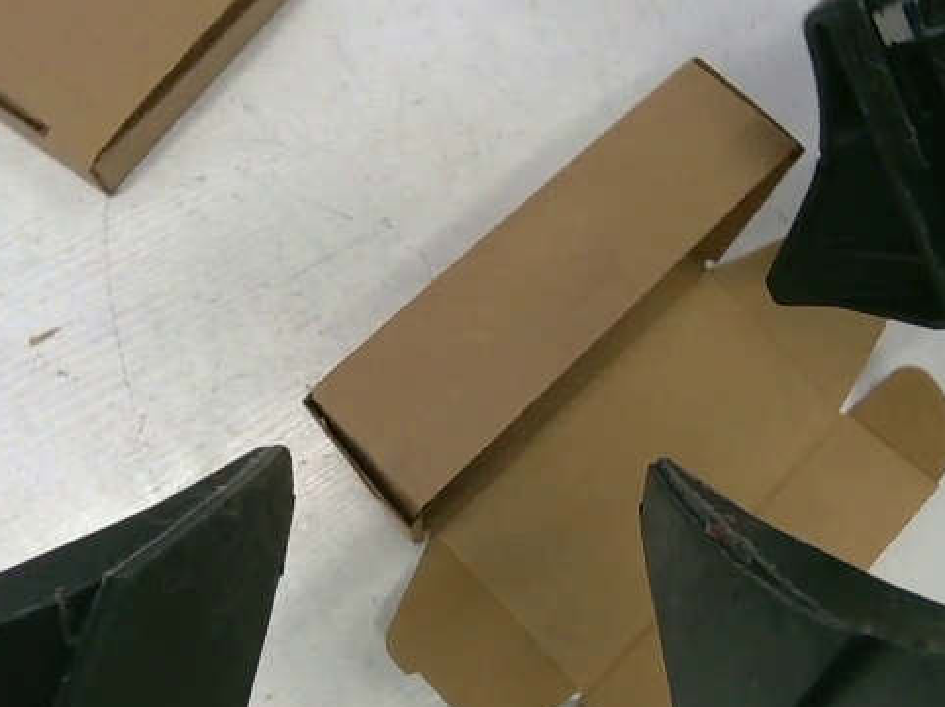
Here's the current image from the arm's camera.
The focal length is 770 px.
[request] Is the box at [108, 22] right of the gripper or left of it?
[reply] Left.
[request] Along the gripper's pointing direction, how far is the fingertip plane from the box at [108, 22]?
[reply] 8.6 in.
